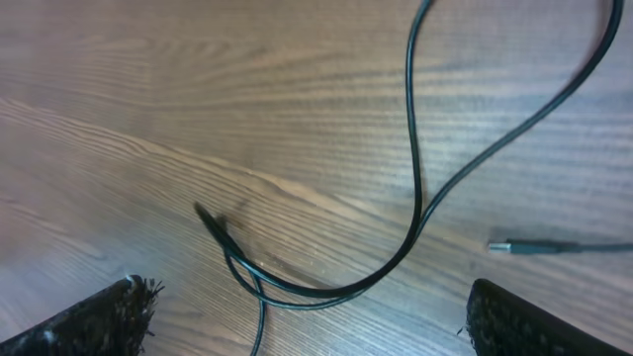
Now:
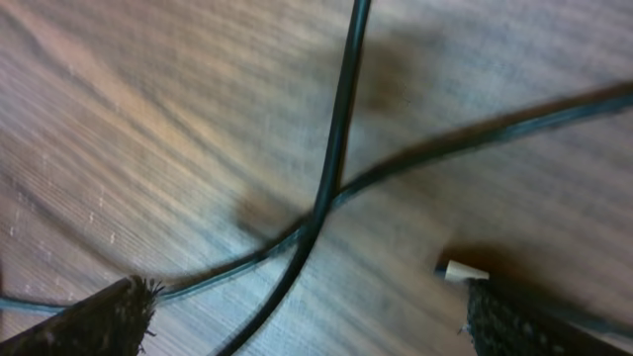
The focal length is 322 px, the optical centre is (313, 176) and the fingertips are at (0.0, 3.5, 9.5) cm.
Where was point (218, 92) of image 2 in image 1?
[362, 186]
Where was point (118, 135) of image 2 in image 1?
[320, 218]
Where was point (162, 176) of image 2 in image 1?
[343, 231]
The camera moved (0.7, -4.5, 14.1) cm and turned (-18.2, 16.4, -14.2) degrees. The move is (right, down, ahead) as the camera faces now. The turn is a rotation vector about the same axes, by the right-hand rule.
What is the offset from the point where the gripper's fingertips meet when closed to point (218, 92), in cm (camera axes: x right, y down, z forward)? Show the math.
Same point in image 1: (362, 186)
Lens distortion: small
With the camera's turn undone = (362, 186) rotated by (18.2, -16.4, 14.2) degrees = (279, 82)
Shift in x = 279 - 218 = 61 px
Pixels from centre = 279 - 313 = -34 px
Depth = (focal length · move right - pixels from centre · move ahead) / shift = (322 · 0.7 - (-34) · 14.1) / 61 = (225.4 - (-479.4)) / 61 = 704.8 / 61 = 11.6 cm
Right of the camera = (x - centre x) · depth / focal length = (218 - 313) · 11.6 / 322 = -3.4 cm
Down from the camera = (y - centre y) · depth / focal length = (92 - 176) · 11.6 / 322 = -3.0 cm
Offset = (right, down, depth) - fingertips = (-3.4, -3.0, 11.6) - (0.0, 3.5, 9.5) = (-3.4, -6.5, 2.1) cm
Would the fingertips close on that exact spot? no
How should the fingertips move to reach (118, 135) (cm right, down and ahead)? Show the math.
Same point in image 1: (320, 218)
Lens distortion: small
With the camera's turn undone = (320, 218) rotated by (18.2, -16.4, 14.2) degrees = (228, 103)
Shift in x = 228 - 118 = 110 px
Pixels from centre = 228 - 313 = -85 px
Depth = (focal length · move right - pixels from centre · move ahead) / shift = (322 · 0.7 - (-85) · 14.1) / 110 = (225.4 - (-1198.5)) / 110 = 1423.9 / 110 = 12.9 cm
Right of the camera = (x - centre x) · depth / focal length = (118 - 313) · 12.9 / 322 = -7.8 cm
Down from the camera = (y - centre y) · depth / focal length = (135 - 176) · 12.9 / 322 = -1.6 cm
Offset = (right, down, depth) - fingertips = (-7.8, -1.6, 12.9) - (0.0, 3.5, 9.5) = (-7.8, -5.1, 3.4) cm
Would the fingertips close on that exact spot? no
